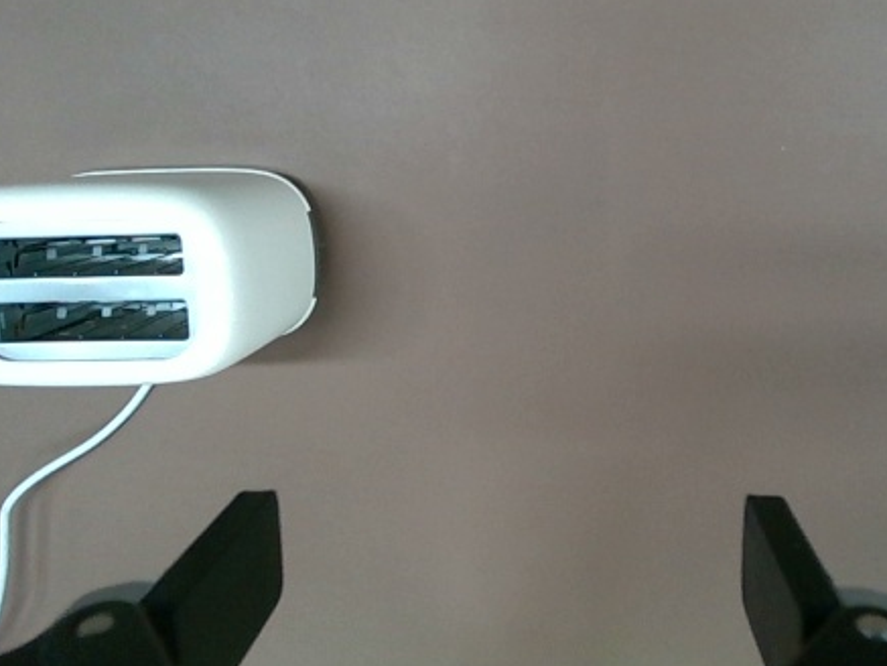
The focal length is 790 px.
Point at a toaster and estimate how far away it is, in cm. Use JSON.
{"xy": [110, 289], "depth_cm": 53.3}
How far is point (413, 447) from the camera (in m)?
0.661
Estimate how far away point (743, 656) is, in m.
0.677
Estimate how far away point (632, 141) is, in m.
0.625
